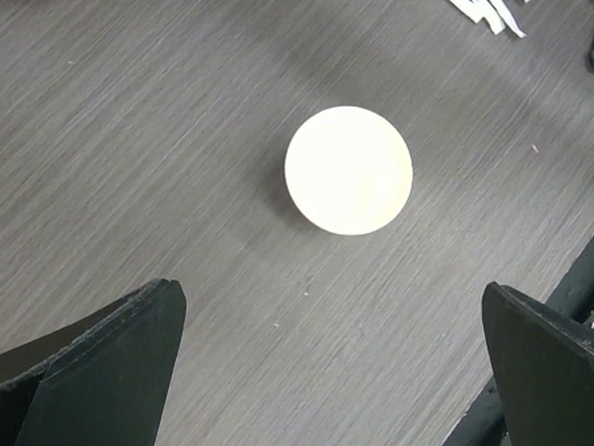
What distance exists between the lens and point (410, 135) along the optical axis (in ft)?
1.50

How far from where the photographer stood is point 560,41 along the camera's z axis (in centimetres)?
48.3

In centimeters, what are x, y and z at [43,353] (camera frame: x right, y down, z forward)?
(-4.4, 2.3, 9.4)

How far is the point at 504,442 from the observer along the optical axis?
1.428 ft

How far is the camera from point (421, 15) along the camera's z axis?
470 millimetres

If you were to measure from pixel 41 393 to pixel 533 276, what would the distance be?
45.2cm

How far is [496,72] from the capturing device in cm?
47.2

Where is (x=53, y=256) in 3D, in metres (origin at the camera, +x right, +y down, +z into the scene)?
(-0.185, 0.025, 0.415)

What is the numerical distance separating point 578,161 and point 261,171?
0.30 meters

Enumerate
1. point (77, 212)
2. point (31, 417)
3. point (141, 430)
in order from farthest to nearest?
point (77, 212) → point (141, 430) → point (31, 417)

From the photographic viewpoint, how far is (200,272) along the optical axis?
1.395 ft

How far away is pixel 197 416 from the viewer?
1.357 ft

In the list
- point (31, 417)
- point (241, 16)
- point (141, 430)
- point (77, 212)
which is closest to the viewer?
point (31, 417)

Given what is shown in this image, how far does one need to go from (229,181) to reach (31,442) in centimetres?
36.3

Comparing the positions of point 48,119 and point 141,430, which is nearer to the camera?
point 141,430

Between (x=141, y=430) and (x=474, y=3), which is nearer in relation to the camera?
(x=141, y=430)

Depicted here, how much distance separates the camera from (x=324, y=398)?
1.395 ft

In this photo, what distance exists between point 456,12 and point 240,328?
13.51 inches

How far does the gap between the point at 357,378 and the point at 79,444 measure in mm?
360

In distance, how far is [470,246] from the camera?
0.45 m

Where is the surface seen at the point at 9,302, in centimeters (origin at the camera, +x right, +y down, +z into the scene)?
(-21.4, 6.0, 40.8)

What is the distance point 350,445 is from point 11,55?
1.350ft

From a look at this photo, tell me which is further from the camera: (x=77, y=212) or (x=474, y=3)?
(x=474, y=3)
